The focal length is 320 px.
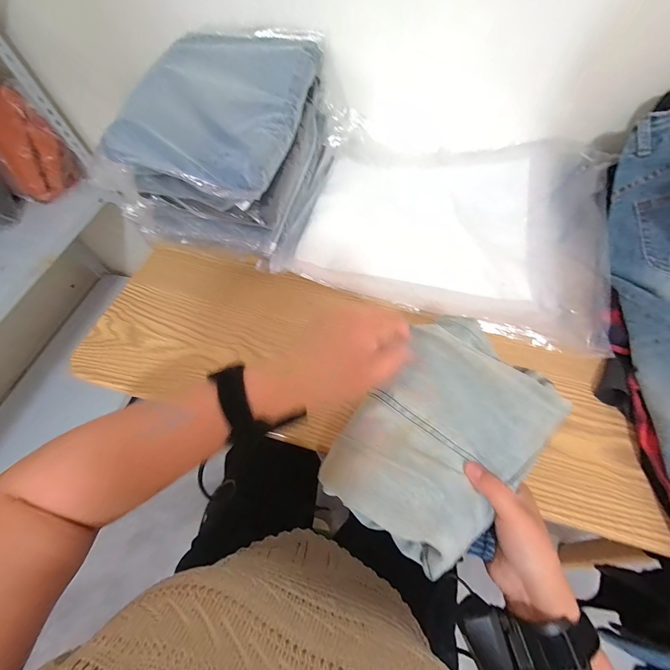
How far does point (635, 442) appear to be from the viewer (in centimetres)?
37.5

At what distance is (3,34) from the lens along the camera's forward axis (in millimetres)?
663

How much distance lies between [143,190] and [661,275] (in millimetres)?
705

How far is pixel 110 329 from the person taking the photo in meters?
0.490

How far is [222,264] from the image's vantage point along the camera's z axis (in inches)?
21.06

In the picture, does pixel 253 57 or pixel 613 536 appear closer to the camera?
pixel 613 536

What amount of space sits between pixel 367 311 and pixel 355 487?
25.8 centimetres

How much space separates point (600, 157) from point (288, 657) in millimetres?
750

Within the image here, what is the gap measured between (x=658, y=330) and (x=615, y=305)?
70 millimetres

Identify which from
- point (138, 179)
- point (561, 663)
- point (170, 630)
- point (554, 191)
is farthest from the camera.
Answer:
point (554, 191)

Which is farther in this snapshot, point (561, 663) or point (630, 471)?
point (630, 471)

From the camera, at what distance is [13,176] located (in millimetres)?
798

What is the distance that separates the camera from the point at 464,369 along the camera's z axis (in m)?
0.310

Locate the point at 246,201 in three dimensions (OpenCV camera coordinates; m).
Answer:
(-0.116, -0.174, 0.418)

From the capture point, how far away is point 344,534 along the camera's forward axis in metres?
0.595

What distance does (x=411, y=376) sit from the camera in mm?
324

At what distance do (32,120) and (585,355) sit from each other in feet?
4.072

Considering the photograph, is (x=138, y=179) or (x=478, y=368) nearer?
(x=478, y=368)

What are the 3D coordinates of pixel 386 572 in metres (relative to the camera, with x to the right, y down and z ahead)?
(0.091, 0.423, 0.568)

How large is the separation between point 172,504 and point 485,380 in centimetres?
116.7

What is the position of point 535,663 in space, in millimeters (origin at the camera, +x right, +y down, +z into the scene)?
(158, 259, 251)

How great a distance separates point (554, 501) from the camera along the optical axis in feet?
1.155

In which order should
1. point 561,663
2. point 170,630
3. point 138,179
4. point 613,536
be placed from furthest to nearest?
point 138,179, point 613,536, point 561,663, point 170,630
